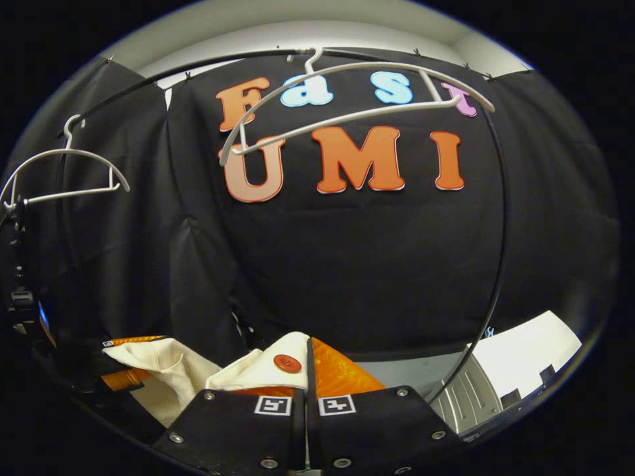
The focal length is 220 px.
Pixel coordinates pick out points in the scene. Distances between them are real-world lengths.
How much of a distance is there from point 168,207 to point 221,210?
10.98 inches

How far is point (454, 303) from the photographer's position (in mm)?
866

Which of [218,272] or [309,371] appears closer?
[309,371]

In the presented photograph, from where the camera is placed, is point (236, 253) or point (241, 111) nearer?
point (241, 111)

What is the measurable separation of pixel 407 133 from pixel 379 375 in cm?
141.1

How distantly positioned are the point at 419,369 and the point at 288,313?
87.1cm

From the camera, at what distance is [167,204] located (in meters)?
0.801

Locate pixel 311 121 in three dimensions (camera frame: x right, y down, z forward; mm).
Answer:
(-15, -601, 826)

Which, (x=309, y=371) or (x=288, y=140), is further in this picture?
(x=288, y=140)

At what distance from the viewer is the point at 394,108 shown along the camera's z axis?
18.3 cm

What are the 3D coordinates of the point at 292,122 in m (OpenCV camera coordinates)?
(-0.105, -0.600, 0.831)

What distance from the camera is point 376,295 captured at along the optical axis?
0.928m

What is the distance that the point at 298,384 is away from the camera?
83 mm

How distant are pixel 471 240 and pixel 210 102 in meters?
1.508

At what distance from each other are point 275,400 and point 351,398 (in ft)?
0.108

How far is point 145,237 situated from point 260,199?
2.002ft

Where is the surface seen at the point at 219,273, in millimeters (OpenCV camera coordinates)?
(-495, 204, 984)

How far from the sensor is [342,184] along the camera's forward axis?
0.870 metres

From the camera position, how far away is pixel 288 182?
35.59 inches

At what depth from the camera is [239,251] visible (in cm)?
102.5

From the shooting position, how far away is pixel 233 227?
3.247 feet
